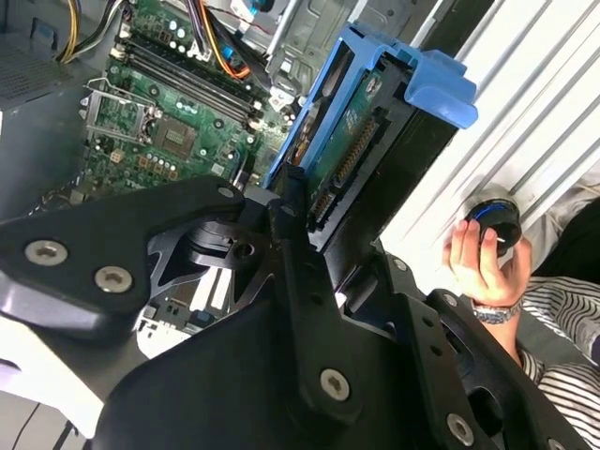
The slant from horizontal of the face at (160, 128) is 4 deg.
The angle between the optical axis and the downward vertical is 32 deg.
